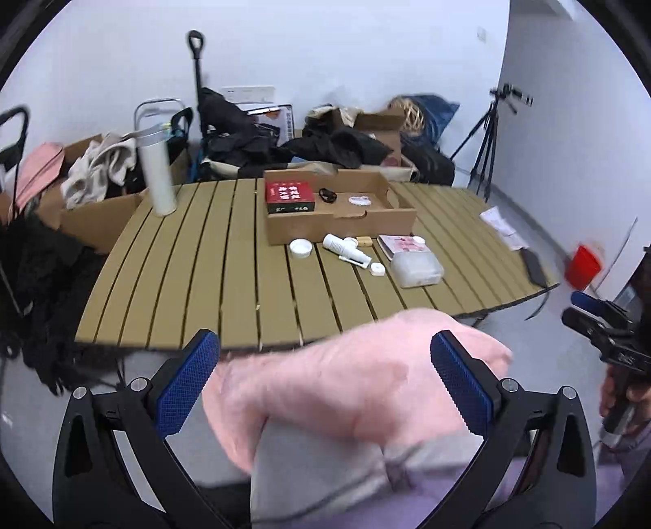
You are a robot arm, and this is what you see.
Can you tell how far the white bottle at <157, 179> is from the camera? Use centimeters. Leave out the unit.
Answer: 45.3
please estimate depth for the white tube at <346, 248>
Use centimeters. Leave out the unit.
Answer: 45.2
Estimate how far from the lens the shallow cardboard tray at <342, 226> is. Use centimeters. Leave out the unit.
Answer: 48.1
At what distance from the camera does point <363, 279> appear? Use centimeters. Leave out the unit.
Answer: 43.1
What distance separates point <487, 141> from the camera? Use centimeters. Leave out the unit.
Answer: 108.7
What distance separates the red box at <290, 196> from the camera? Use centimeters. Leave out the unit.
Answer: 54.9
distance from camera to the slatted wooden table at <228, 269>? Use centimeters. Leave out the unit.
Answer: 41.4
